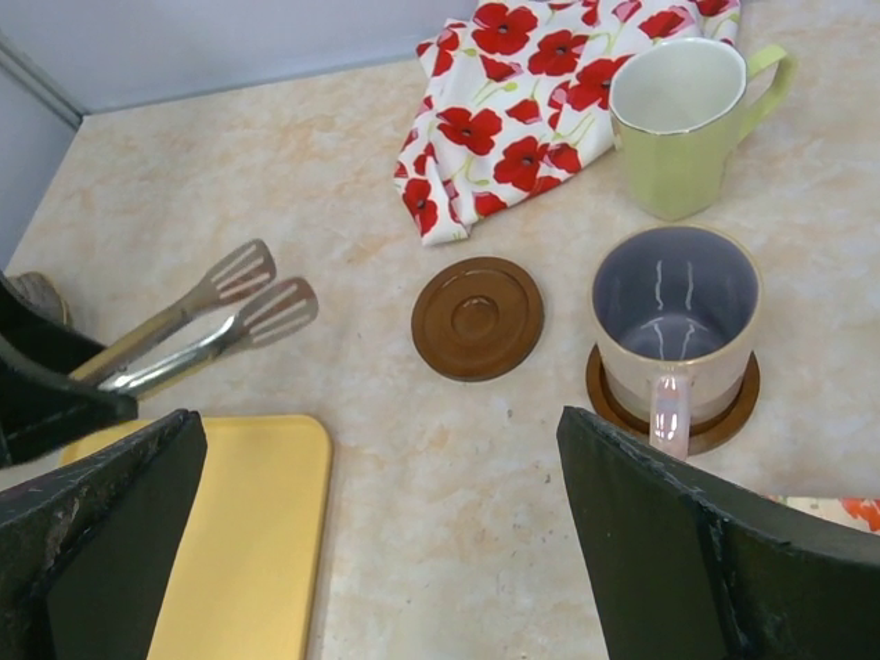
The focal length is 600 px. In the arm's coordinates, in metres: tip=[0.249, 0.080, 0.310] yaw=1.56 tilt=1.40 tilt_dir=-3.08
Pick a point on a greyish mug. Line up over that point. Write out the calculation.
Greyish mug: pixel (675, 324)
Going straight down, the gripper lands at: (560, 577)
Offset right in the picture ≈ 0.104 m
Offset up in the picture ≈ 0.156 m
Picture right, in the arm's axes = (cos(yaw), sin(yaw)) = (cos(1.56), sin(1.56)) = (0.011, 1.000)
Picture up, in the arm's axes = (-sin(yaw), cos(yaw)) = (-1.000, 0.011)
Move = offset right × picture right + offset up × picture up = 0.104 × (0.011, 1.000) + 0.156 × (-1.000, 0.011) = (-0.155, 0.106) m
Target = tip + move = (0.249, 0.080) + (-0.155, 0.106) = (0.094, 0.186) m
Length of the move = √((-0.155)² + 0.106²) = 0.188 m
Lined up to begin with (within 0.02 m)? 0.188 ≥ 0.02, so no
